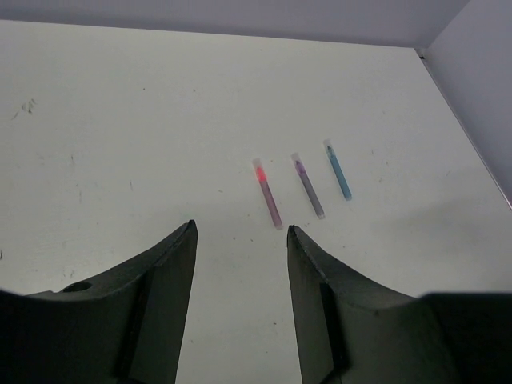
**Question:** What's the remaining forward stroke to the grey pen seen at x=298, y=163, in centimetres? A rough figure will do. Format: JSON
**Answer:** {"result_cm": 30}

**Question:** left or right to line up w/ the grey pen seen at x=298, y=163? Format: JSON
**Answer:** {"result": "right"}

